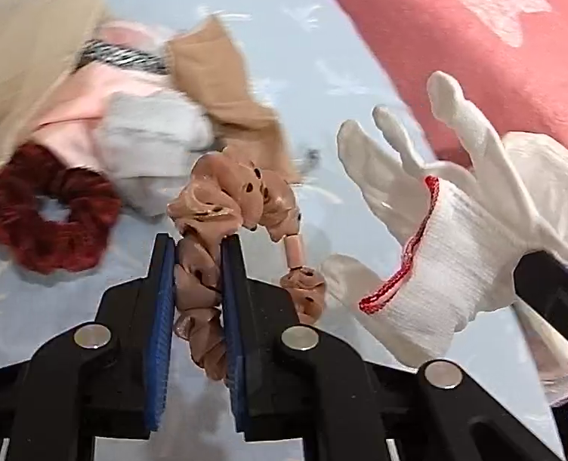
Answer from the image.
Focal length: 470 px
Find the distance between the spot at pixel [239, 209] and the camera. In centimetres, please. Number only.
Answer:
13.1
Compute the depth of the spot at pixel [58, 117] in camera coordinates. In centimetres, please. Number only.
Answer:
23.8
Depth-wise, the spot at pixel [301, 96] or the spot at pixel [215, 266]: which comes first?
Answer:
spot at pixel [215, 266]
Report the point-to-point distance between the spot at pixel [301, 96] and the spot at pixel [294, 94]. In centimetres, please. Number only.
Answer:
0.6
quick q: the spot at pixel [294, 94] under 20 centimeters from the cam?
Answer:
No
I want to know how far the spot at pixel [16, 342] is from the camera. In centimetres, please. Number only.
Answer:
20.1
